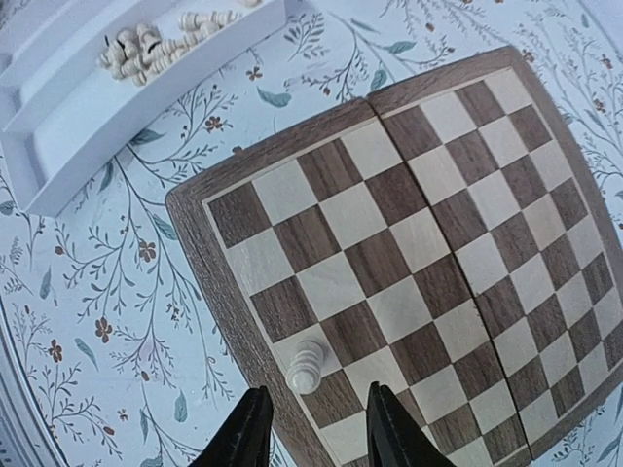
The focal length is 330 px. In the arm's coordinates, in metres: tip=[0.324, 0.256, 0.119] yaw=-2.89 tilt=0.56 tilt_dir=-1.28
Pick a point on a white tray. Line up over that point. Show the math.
White tray: pixel (54, 143)
Spot straight below the gripper: (320, 342)
Error right in the picture ~ -0.236 m
Error up in the picture ~ 0.151 m
Picture right, in the arm's axes = (cos(yaw), sin(yaw)) = (cos(-2.89), sin(-2.89)) = (-0.969, -0.249)
Picture up, in the arm's axes = (-sin(yaw), cos(yaw)) = (0.249, -0.969)
Move = error right * picture right + error up * picture up = -0.236 * (-0.969, -0.249) + 0.151 * (0.249, -0.969) = (0.266, -0.088) m
Goal = tip + move = (0.324, 0.256) + (0.266, -0.088) = (0.590, 0.168) m
Distance to move = sqrt(0.266**2 + (-0.088)**2) = 0.280 m
Lined up before moving (within 0.02 m)? 0.280 >= 0.02, so no
